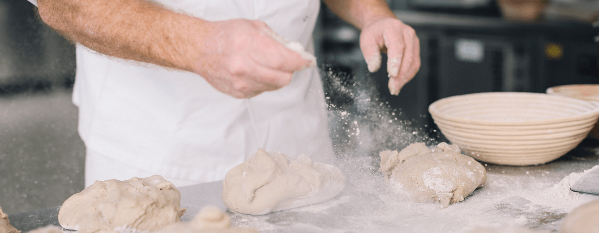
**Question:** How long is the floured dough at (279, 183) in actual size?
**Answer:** 0.170 meters

